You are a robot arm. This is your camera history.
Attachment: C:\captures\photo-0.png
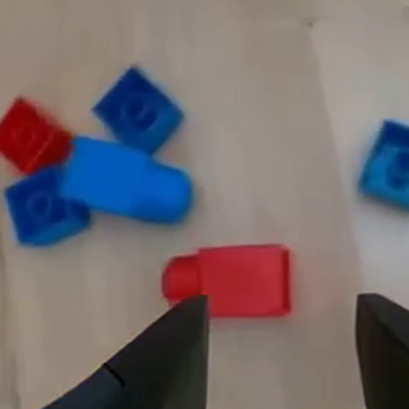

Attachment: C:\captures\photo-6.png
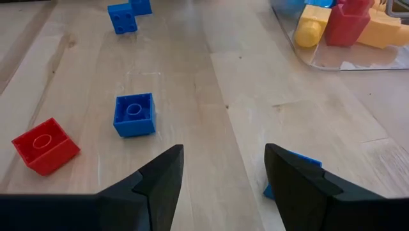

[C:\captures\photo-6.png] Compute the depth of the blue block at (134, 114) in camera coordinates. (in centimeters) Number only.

17.6

